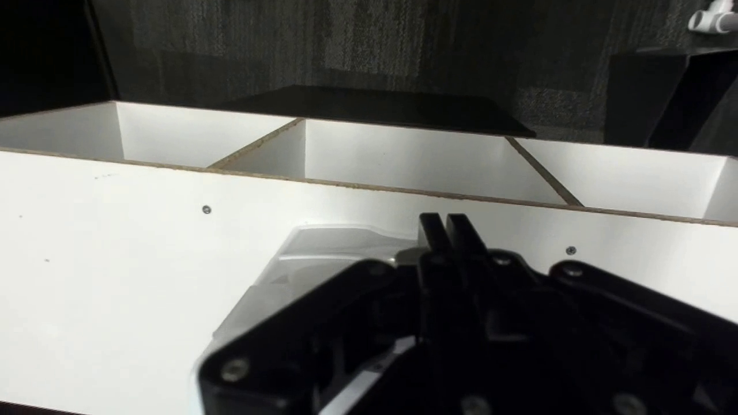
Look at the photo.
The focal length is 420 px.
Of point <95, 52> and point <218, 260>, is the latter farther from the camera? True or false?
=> False
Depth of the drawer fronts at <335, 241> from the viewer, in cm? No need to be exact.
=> Approximately 32 centimeters
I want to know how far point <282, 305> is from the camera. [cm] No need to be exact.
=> Approximately 22 centimeters
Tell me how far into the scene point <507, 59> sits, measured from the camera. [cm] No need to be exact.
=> Approximately 101 centimeters
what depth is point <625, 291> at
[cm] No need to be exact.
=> Approximately 11 centimeters
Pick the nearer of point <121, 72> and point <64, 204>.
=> Point <64, 204>
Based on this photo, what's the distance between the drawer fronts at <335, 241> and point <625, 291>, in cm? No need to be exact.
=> Approximately 23 centimeters
